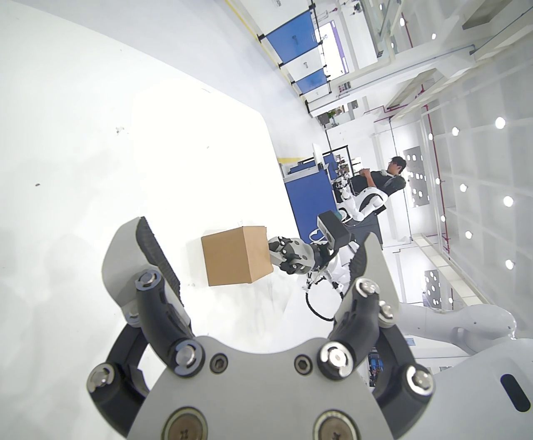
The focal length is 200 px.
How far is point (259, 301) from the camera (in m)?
0.445
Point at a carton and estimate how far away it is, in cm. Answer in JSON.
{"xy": [234, 260], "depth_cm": 29.9}
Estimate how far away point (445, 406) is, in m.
0.321
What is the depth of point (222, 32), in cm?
232.3
